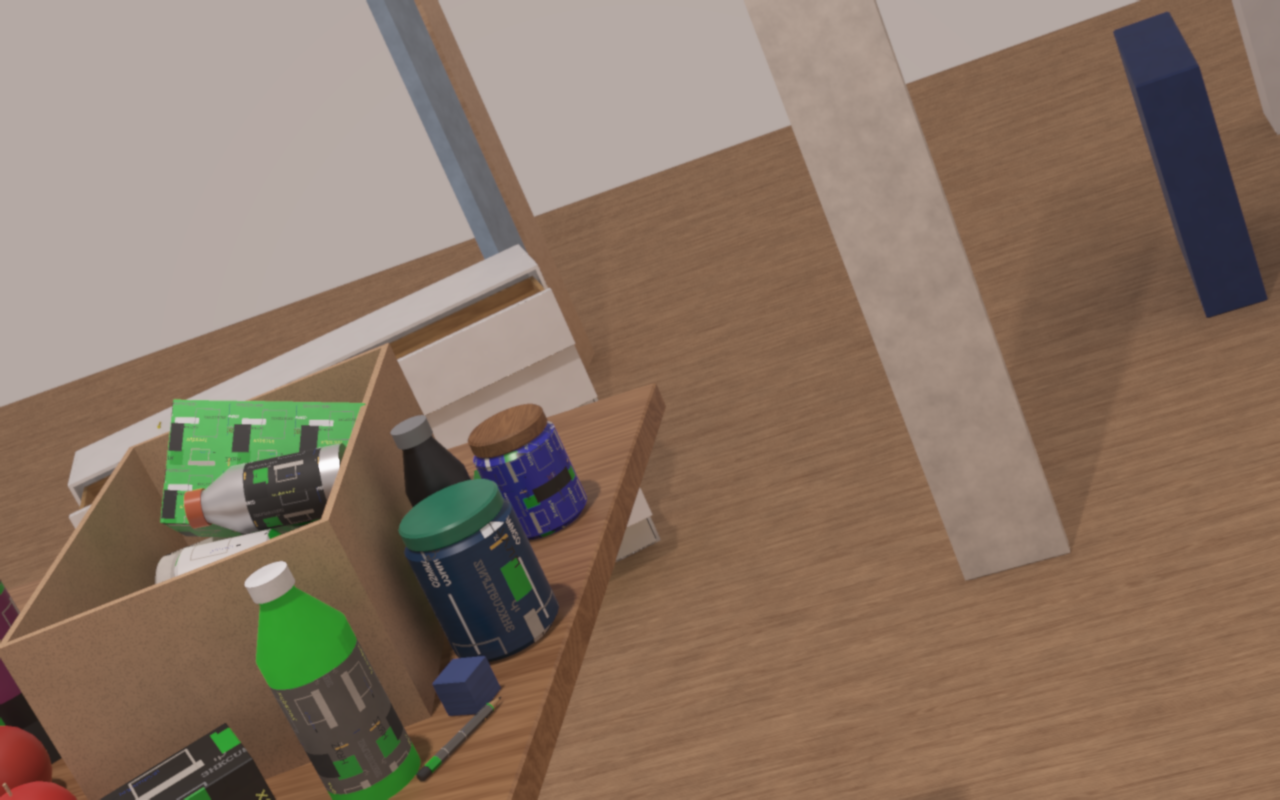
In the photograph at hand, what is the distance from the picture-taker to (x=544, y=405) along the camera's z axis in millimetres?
3051

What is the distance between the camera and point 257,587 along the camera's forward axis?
1.151 metres

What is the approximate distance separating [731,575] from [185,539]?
5.099ft

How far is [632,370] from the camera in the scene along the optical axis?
4.229m

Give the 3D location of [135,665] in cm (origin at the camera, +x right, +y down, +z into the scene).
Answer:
(-35.9, 18.9, 125.4)

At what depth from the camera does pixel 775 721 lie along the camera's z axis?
258.5 cm

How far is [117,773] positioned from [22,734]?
0.144 meters

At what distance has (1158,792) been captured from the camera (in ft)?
6.926

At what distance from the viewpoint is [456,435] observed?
3.028 meters

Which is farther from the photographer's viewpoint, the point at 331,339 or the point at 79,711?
the point at 331,339

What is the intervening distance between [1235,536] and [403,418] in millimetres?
1488

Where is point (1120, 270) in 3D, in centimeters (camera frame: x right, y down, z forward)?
(98.2, -26.5, 359.8)

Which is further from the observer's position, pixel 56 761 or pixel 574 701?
pixel 574 701

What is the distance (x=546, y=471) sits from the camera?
146.7cm

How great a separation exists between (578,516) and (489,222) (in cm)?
205.4

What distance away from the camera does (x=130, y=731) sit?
50.12 inches

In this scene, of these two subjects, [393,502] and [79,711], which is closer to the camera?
[79,711]
